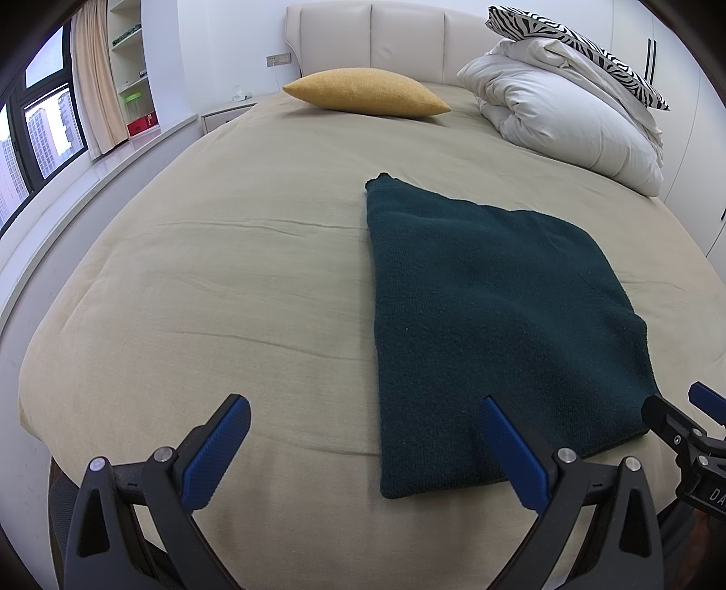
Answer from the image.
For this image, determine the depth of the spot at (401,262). about 18.4 centimeters
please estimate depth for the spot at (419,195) about 26.4 centimeters
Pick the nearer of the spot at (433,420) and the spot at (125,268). the spot at (433,420)
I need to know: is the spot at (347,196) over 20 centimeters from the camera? yes
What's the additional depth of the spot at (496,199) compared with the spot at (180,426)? about 17.8 centimeters
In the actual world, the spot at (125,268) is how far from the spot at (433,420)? about 34.9 centimeters
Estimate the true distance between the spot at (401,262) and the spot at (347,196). about 16.2 centimeters
